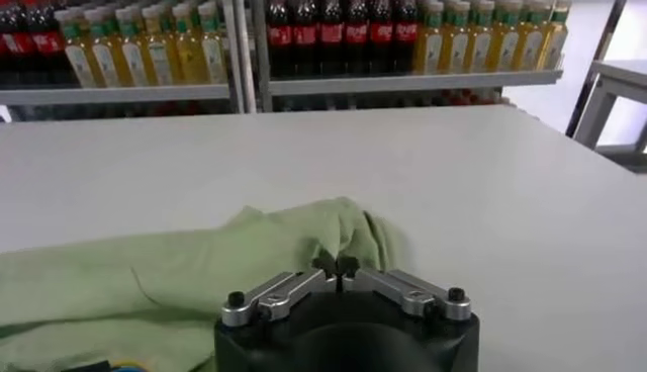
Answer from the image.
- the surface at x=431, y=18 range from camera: 0.92 m
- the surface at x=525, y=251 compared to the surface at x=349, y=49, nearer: The surface at x=525, y=251
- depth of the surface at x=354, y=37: 0.92 m
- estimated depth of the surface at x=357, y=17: 0.90 m
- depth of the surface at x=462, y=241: 0.27 m
